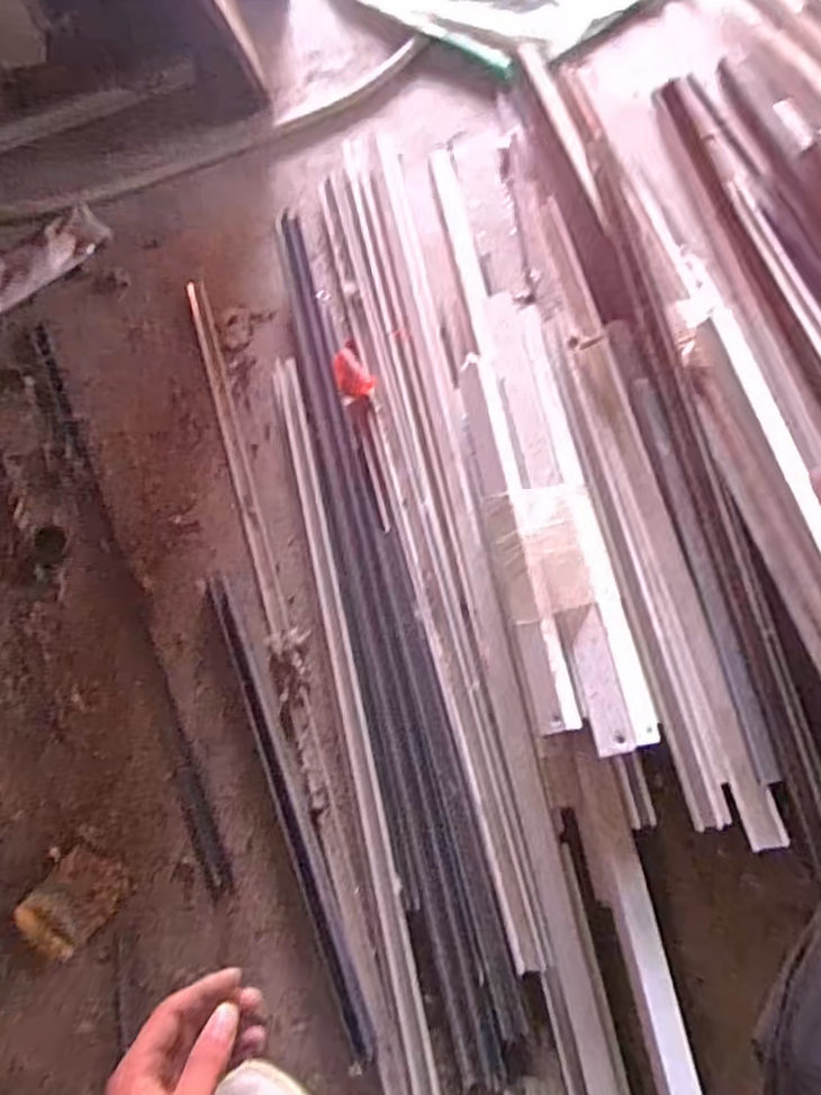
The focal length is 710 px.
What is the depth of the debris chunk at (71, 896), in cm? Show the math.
Opposite edges: (112, 859), (32, 947)
Real size ≈ 11.1 cm
Size in pixels = √((112 - 32)² + (947 - 859)²) = 119 px
Depth = focal length × real size / size in pixels = 710 × 11.1 / 119 = 66.2 cm
